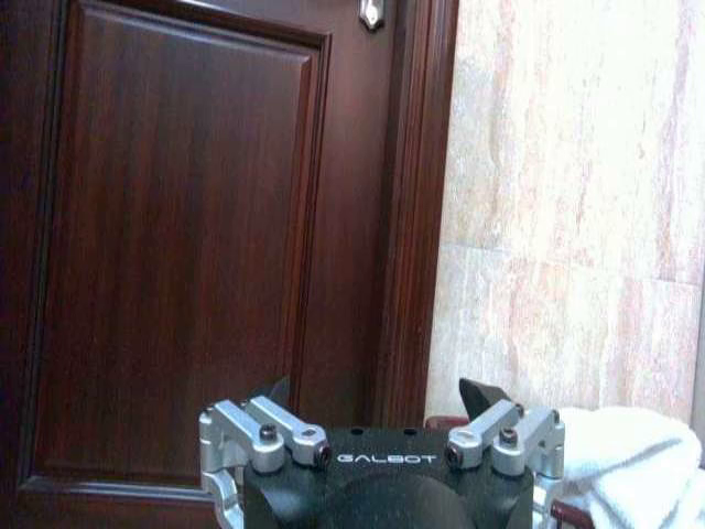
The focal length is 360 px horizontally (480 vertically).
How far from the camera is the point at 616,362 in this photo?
61.2 cm

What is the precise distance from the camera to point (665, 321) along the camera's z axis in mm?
627

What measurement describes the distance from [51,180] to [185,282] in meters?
0.242

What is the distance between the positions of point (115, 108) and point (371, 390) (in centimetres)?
55.3

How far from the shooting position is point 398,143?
571 millimetres

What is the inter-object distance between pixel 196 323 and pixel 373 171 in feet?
1.211

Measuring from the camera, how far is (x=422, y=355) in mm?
544

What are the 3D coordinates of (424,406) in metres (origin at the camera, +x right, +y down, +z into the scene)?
(0.099, 0.158, 0.546)

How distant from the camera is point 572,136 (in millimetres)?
604

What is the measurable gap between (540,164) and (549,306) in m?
0.178

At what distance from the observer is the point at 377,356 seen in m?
0.583

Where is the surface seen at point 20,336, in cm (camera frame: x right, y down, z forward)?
(-54.3, 8.2, 56.7)

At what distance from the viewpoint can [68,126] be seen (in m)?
0.577

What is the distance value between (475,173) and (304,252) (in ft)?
1.002

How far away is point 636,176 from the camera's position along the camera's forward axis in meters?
0.622

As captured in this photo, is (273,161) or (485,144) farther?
(273,161)

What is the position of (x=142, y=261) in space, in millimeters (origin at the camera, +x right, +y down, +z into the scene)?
(-364, -8, 594)

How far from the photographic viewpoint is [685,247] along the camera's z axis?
2.083ft
